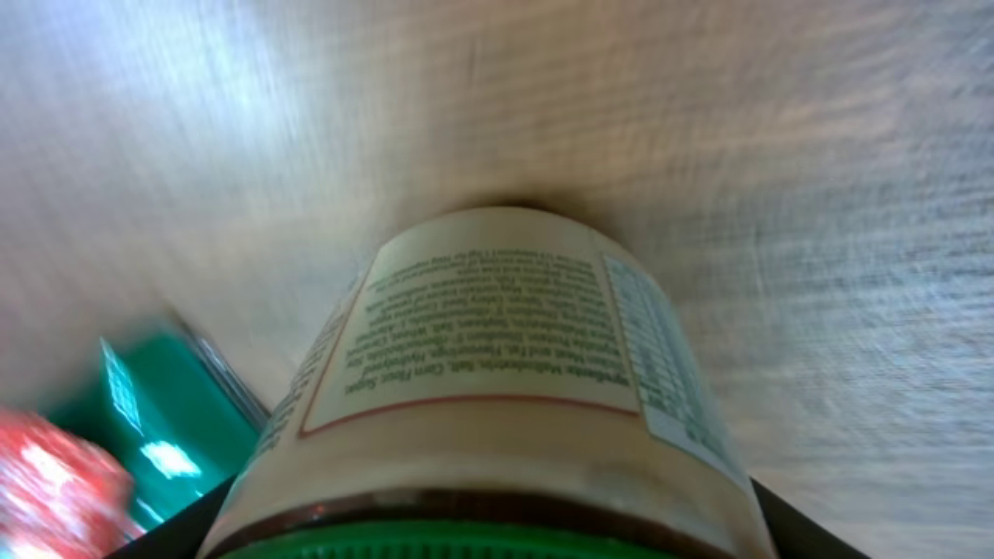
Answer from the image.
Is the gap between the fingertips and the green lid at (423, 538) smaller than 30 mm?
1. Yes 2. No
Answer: 2. No
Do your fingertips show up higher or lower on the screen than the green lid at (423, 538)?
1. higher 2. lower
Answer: 1. higher
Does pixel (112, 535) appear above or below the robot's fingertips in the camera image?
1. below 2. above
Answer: 1. below
